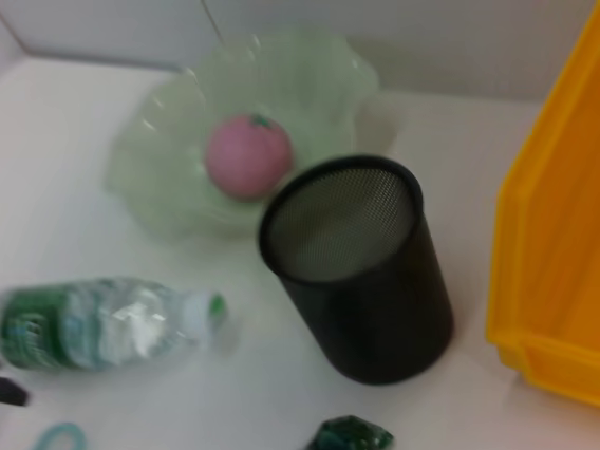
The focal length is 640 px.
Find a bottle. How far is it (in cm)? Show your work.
Position in the image: (98, 324)
Endpoints: (104, 279), (114, 365)
Span in pixels = √((114 - 104)² + (365 - 279)²) = 87 px
Physical span ≈ 5.6 cm
Distance from the camera = focal length · physical span / span in pixels = 640 · 5.6 / 87 = 41.2 cm
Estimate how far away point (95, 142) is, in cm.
66.0
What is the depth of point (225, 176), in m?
0.459
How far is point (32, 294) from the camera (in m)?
0.437
